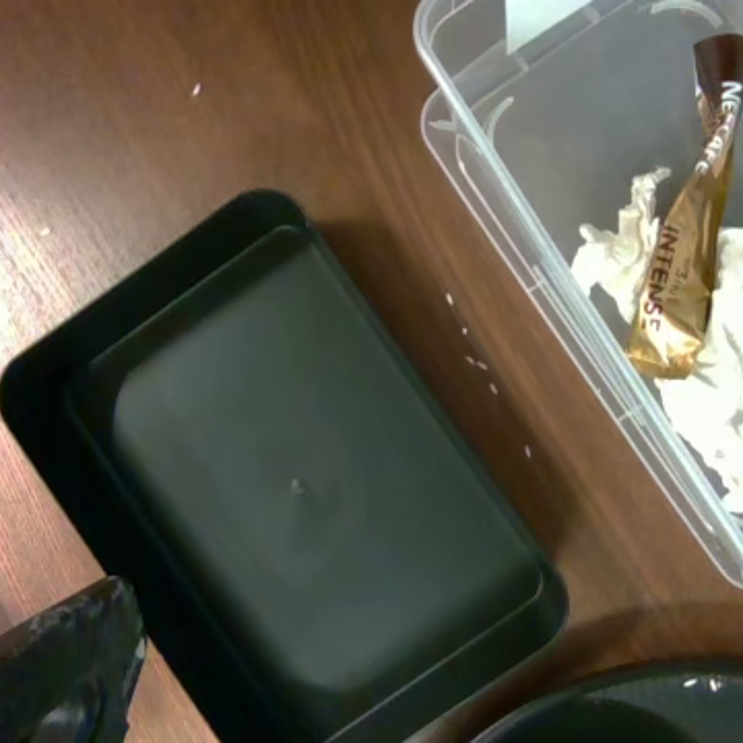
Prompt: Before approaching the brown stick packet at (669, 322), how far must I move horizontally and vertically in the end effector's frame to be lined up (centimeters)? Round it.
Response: right by 10, down by 5

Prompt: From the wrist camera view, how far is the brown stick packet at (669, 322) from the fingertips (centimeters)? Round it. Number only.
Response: 26

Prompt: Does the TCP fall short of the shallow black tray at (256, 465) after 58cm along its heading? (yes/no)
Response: No

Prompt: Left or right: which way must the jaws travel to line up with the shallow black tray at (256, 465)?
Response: left

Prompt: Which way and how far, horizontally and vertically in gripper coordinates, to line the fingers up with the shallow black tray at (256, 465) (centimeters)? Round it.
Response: left by 12, down by 14

